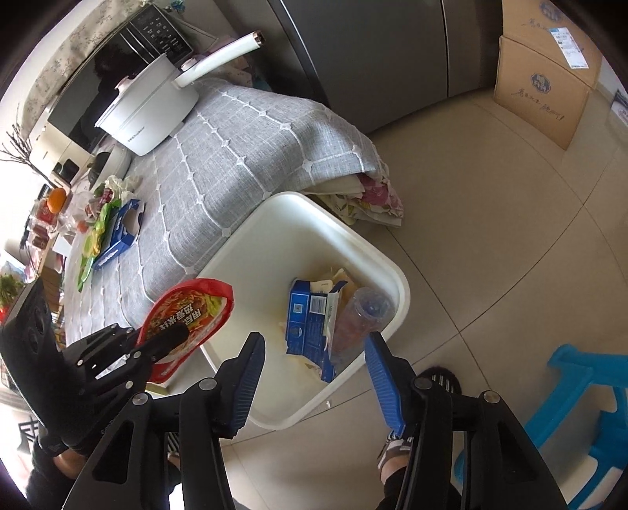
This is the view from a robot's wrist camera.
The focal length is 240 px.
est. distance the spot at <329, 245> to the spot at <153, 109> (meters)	0.46
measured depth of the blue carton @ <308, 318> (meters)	0.33
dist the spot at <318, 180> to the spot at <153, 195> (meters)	0.29
